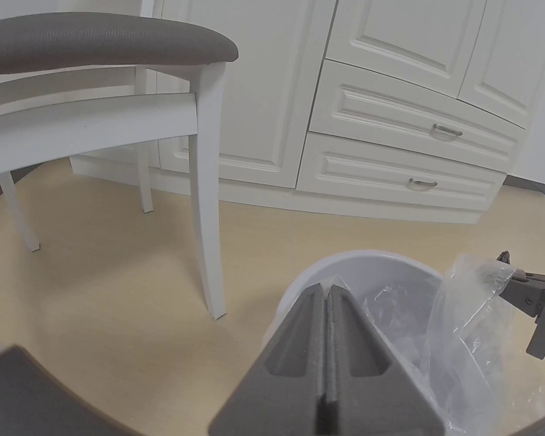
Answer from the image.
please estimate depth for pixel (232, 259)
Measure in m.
~0.543 m.

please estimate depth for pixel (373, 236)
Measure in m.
~0.645 m.

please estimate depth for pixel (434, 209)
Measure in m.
~0.678 m.

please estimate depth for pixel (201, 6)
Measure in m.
~0.369 m.

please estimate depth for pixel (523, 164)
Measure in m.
~1.038 m.

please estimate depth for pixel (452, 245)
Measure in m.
~0.624 m.

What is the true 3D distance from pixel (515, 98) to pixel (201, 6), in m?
~0.948 m.

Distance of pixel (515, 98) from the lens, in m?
~0.382 m.

